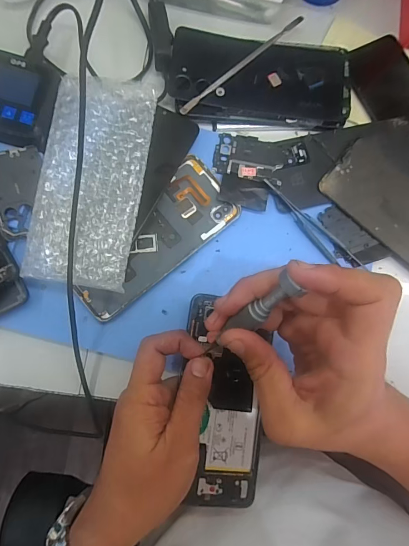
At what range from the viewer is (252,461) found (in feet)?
0.92

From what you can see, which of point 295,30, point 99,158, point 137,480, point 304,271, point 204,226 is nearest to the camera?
point 304,271

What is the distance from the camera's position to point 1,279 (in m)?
0.28

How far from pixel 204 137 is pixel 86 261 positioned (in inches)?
6.42

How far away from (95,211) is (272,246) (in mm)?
157

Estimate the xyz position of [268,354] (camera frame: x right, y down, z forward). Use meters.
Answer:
(0.039, 0.050, 0.217)

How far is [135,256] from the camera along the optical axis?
308 mm

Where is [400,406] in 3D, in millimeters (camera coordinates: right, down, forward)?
(136, 92, 243)

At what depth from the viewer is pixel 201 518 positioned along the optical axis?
0.30 meters

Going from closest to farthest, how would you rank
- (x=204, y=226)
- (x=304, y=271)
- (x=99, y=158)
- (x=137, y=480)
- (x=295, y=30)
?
(x=304, y=271) → (x=137, y=480) → (x=99, y=158) → (x=204, y=226) → (x=295, y=30)

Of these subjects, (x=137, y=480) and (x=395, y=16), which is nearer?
(x=137, y=480)

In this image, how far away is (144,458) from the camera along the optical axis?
0.755ft

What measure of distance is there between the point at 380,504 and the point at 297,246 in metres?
0.24

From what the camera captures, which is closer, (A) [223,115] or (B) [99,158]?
(B) [99,158]

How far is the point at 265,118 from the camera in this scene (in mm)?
339

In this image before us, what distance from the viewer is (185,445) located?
0.24 m

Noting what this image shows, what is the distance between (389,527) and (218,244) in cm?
26.9

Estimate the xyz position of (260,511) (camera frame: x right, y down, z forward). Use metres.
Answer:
(0.048, 0.202, 0.297)

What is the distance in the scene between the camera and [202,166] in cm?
32.5

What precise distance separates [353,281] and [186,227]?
0.17 meters

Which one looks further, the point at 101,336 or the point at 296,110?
the point at 296,110

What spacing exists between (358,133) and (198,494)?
0.35 meters

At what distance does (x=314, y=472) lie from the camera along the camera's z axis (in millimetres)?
342
